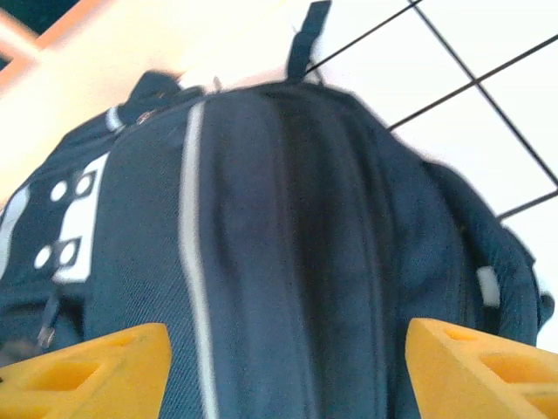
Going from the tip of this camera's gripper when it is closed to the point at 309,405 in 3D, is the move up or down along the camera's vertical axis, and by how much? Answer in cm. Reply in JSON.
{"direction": "down", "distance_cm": 5.3}

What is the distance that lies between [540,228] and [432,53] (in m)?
0.160

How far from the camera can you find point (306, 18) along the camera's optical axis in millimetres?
350

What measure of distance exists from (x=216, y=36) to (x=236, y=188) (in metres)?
0.293

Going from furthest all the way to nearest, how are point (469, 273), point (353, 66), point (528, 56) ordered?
point (353, 66), point (528, 56), point (469, 273)

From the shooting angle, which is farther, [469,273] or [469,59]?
[469,59]

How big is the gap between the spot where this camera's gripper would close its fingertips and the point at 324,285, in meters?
0.081

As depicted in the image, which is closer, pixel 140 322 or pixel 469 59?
pixel 140 322

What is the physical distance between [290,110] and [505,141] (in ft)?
0.506

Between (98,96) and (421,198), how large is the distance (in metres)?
0.406

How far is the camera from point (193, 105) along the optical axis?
22.3 cm

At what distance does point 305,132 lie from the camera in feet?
0.660

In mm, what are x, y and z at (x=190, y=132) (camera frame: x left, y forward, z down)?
(54, 210, -49)

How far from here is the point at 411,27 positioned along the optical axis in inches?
11.67

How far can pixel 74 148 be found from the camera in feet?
1.135

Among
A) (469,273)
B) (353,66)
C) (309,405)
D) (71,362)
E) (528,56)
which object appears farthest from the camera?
(353,66)

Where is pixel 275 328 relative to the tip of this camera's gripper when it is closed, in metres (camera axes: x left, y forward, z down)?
(0.004, 0.068, 0.020)

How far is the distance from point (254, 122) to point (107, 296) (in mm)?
144

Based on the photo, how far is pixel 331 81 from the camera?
317 mm

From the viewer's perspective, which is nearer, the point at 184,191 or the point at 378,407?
the point at 378,407

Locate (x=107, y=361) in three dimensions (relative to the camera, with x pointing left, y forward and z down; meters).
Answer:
(0.035, 0.069, 0.030)

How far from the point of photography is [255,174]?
18.4 cm

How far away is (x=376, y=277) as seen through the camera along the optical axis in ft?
0.566

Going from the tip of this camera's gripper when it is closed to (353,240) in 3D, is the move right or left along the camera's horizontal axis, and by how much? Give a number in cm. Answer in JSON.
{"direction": "right", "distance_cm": 3.7}

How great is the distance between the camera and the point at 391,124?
0.279 meters

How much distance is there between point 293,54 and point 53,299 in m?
0.301

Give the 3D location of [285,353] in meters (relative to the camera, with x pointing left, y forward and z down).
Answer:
(-0.003, 0.158, 0.065)
